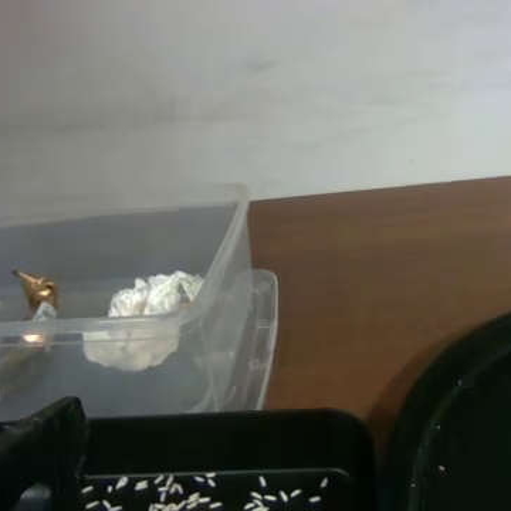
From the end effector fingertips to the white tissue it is 18.8 cm.
